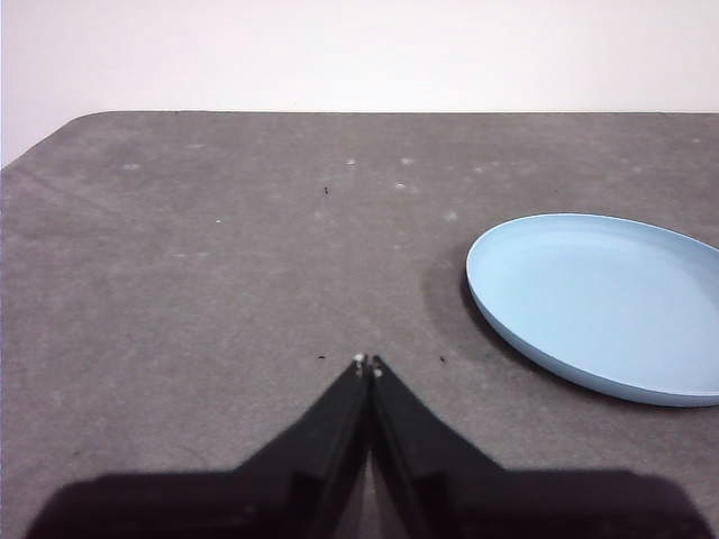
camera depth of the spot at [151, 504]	5.3 centimetres
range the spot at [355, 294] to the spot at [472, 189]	22.6 centimetres
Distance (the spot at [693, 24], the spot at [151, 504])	90.1 centimetres
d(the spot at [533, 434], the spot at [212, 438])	16.2 centimetres
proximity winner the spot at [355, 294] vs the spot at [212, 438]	the spot at [212, 438]
